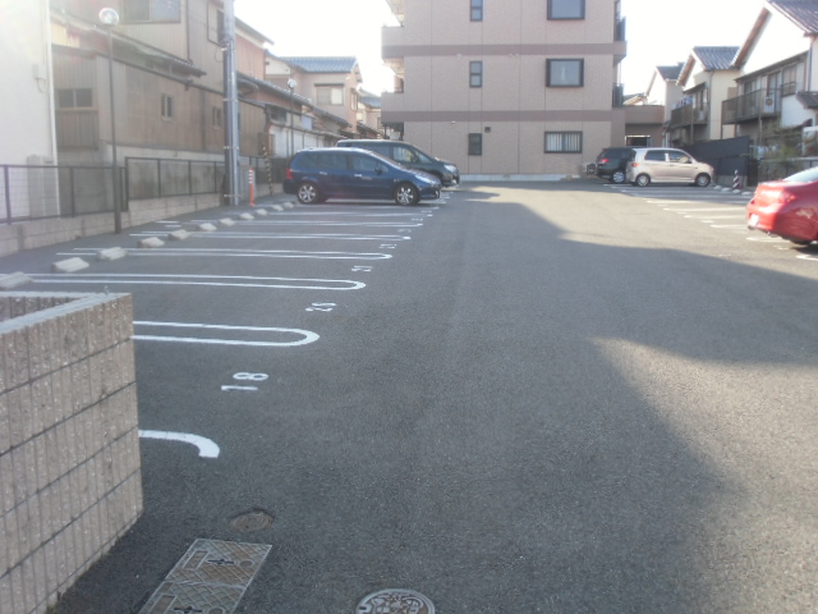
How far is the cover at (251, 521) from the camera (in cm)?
347.3
